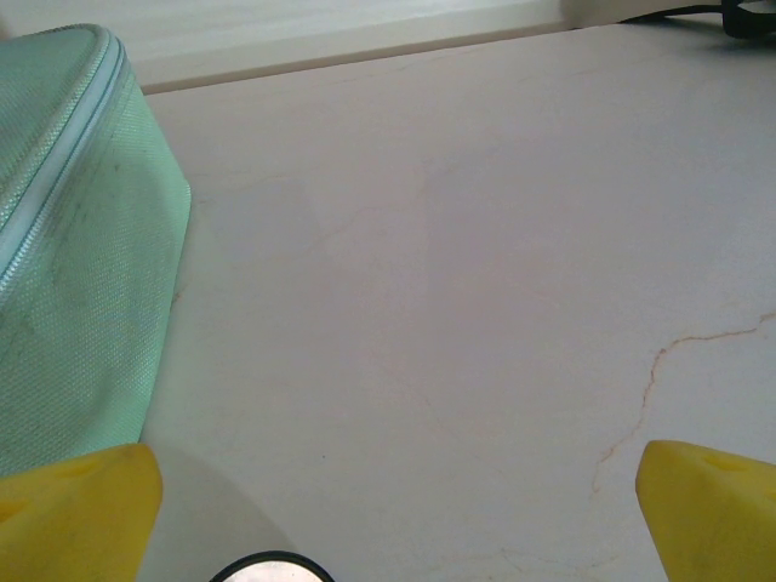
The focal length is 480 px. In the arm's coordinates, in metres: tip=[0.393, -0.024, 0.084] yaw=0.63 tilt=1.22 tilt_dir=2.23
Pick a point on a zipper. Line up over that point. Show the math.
Zipper: pixel (22, 229)
Where the gripper would land: (418, 559)
Error right in the picture ≈ -0.102 m
Error up in the picture ≈ 0.062 m
Picture right, in the arm's axes = (cos(yaw), sin(yaw)) = (cos(0.63), sin(0.63)) = (0.808, 0.589)
Picture up, in the arm's axes = (-sin(yaw), cos(yaw)) = (-0.589, 0.808)
Move = error right × picture right + error up × picture up = -0.102 × (0.808, 0.589) + 0.062 × (-0.589, 0.808) = (-0.119, -0.010) m
Goal = tip + move = (0.393, -0.024) + (-0.119, -0.010) = (0.274, -0.034) m
Length of the move = √((-0.119)² + (-0.010)²) = 0.119 m
Lined up already (within 0.02 m)? 0.119 ≥ 0.02, so no
